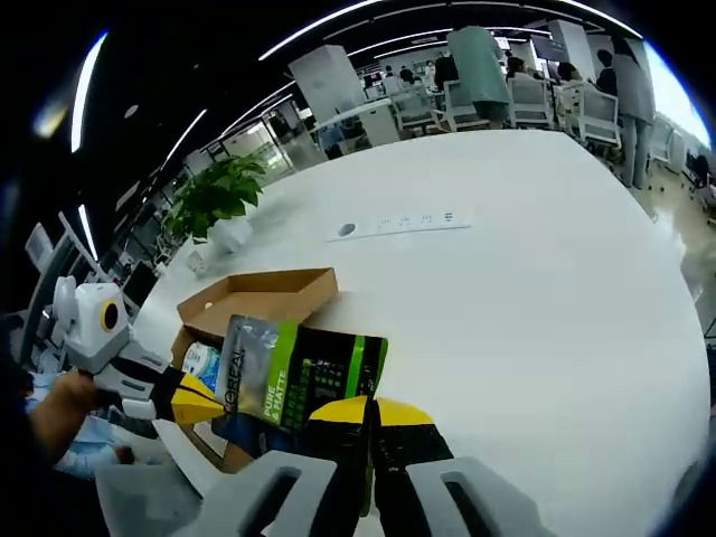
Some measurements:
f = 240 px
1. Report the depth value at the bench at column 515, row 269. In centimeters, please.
It's 28.0 centimeters away.
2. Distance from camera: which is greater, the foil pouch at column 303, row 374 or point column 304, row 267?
Probably point column 304, row 267.
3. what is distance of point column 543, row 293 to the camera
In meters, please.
That's 0.241 meters.
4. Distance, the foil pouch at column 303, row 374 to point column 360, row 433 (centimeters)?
Roughly 8.1 centimeters in a straight line.
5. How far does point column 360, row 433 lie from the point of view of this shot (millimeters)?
Close to 73 millimeters.
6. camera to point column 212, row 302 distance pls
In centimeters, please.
Close to 43.1 centimeters.
